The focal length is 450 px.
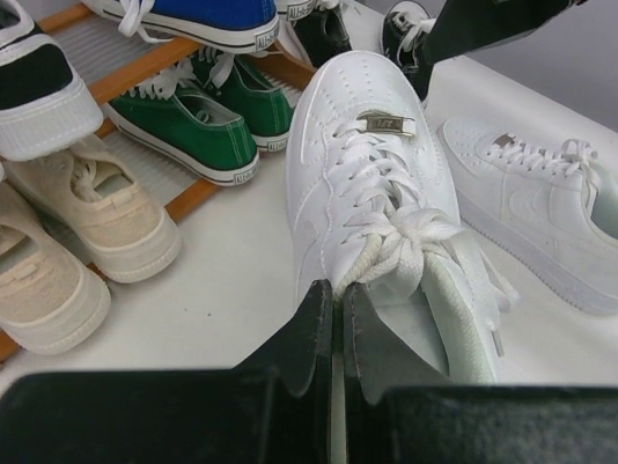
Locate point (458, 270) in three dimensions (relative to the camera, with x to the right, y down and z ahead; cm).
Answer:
(4.9, 1.2, 14.5)

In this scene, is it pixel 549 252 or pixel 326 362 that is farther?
pixel 549 252

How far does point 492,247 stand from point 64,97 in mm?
415

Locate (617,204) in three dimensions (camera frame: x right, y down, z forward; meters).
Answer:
(0.290, -0.026, 0.405)

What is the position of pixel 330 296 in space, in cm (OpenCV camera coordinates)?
(0.6, 1.8, 12.6)

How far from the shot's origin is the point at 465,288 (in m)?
0.143

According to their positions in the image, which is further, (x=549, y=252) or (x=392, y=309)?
(x=549, y=252)

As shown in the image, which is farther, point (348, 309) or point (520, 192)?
point (520, 192)

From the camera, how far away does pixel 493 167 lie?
46.5 centimetres

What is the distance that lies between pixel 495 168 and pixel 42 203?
1.487ft

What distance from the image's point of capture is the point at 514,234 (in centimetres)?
45.3

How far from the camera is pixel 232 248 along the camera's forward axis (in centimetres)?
48.4

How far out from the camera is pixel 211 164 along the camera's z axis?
1.590 ft

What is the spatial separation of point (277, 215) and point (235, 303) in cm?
11.4

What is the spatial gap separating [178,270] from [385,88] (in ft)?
1.028

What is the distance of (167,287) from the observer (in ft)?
1.500

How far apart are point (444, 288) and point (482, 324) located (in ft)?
0.059

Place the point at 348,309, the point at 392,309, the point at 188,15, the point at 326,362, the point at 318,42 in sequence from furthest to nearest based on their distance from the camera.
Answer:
the point at 318,42, the point at 188,15, the point at 392,309, the point at 348,309, the point at 326,362

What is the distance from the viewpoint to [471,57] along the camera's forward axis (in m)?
0.733

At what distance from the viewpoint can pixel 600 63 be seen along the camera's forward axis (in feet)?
1.979

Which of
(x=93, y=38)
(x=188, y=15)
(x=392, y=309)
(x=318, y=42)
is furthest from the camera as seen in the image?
(x=318, y=42)

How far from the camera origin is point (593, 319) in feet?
1.403

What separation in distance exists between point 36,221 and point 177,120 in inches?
6.64
